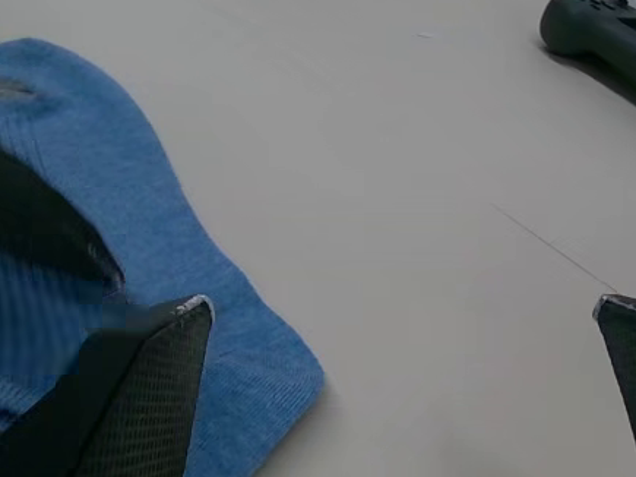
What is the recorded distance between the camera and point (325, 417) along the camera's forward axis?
17.2cm

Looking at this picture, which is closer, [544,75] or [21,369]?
[21,369]

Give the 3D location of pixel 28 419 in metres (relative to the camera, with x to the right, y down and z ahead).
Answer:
(-0.031, 0.020, 0.063)

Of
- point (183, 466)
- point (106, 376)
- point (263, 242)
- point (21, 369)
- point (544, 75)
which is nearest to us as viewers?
point (106, 376)

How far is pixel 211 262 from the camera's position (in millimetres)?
199

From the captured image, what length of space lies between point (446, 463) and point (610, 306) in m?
0.09

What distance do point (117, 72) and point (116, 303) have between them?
149 mm

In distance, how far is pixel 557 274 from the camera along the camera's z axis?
24.7 cm

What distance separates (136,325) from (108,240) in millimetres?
128

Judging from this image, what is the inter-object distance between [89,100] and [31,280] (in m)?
0.10

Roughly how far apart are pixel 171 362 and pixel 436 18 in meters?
0.40

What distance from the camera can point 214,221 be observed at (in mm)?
225

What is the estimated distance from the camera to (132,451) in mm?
69

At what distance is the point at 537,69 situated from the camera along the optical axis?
1.345 ft

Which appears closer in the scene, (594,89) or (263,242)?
(263,242)

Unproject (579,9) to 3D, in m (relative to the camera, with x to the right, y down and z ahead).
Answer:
(0.193, -0.169, 0.411)

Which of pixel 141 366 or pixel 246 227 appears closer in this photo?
pixel 141 366

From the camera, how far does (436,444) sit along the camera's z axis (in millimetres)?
171

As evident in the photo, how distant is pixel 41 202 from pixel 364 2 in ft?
1.03

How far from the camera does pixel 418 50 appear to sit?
1.246 feet

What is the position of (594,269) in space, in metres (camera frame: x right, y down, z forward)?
(0.128, 0.015, 0.257)

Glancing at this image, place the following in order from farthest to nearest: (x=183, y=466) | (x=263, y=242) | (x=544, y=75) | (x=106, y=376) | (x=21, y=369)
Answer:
(x=544, y=75)
(x=263, y=242)
(x=21, y=369)
(x=183, y=466)
(x=106, y=376)

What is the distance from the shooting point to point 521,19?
47.2cm
